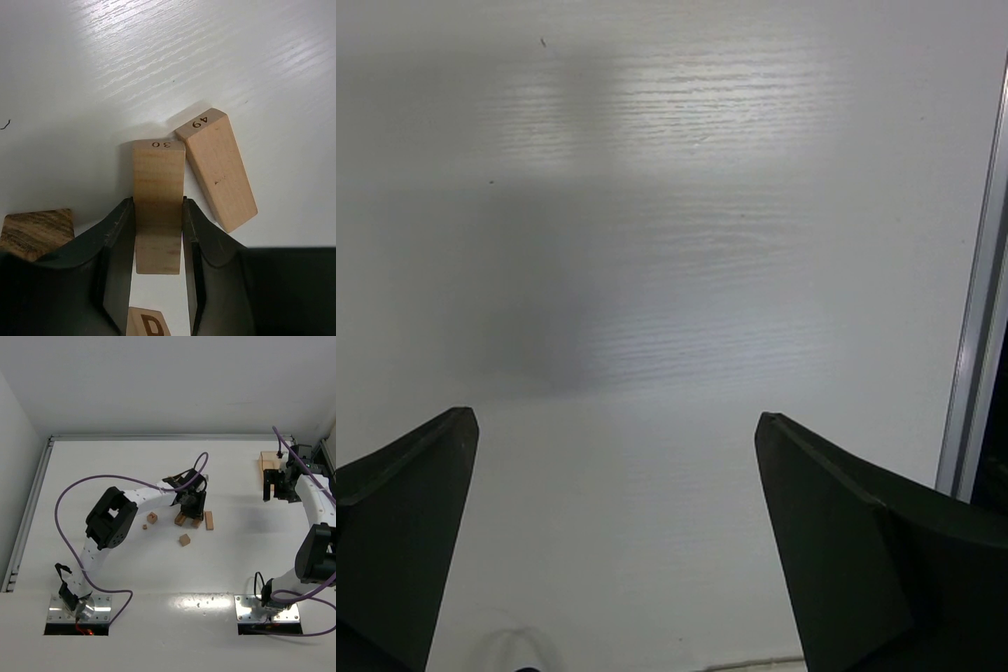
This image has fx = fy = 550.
The distance from the fingertips to the raised rail seen at <990, 251> is 9.3 inches.
